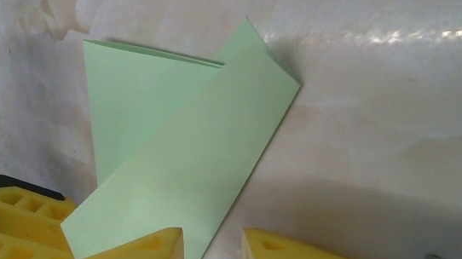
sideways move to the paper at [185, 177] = 8 millimeters left
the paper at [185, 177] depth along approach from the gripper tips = 11 millimeters
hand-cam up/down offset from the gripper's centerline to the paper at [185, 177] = 15 millimeters up
